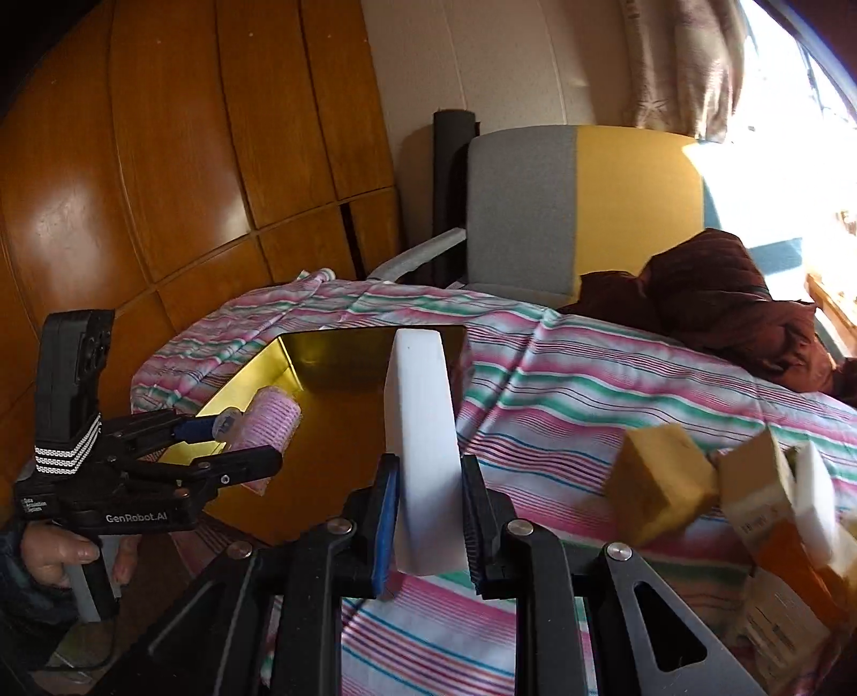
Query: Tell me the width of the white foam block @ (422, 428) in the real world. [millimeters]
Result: about 23 mm
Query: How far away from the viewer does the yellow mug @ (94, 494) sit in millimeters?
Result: can't see any yellow mug
